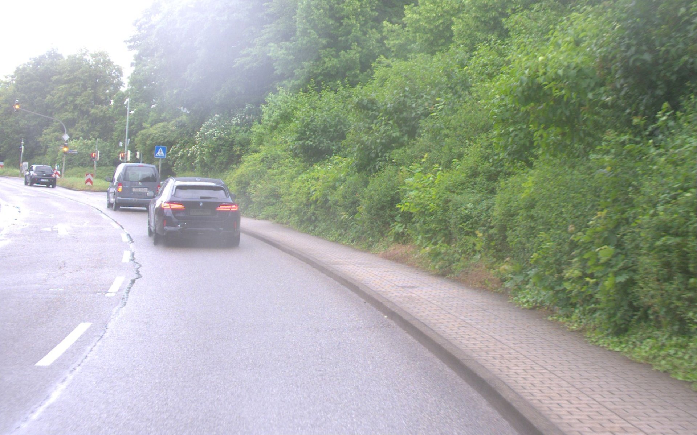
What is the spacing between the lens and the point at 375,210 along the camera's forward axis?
1036 inches

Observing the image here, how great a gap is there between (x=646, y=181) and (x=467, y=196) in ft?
28.2

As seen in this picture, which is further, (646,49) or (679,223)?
(646,49)

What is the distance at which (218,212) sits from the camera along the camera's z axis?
1041 inches

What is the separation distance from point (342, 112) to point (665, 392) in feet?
84.1

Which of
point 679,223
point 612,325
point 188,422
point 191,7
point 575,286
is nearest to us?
point 188,422

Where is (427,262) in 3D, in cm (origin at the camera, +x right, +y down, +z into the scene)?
(142, 86, 2175)

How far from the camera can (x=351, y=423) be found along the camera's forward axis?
8.25m

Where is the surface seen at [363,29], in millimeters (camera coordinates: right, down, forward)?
(701, -7227, 49246)

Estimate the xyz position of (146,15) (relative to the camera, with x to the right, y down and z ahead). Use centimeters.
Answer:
(-988, -973, 6170)

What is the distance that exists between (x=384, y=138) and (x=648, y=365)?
56.3ft

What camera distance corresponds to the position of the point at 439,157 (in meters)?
24.3

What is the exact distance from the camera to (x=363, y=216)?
28.1 metres

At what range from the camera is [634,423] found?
25.5ft

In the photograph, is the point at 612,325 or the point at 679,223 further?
the point at 612,325

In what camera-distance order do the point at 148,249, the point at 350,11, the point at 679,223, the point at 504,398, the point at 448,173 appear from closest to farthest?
the point at 504,398, the point at 679,223, the point at 448,173, the point at 148,249, the point at 350,11

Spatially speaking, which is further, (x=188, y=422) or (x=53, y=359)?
(x=53, y=359)

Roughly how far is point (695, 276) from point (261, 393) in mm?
3604

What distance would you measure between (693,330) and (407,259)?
1254 centimetres

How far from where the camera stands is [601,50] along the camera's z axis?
474 inches

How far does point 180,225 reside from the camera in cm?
2634

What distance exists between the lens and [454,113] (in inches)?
939

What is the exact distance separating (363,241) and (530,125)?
10.6 metres
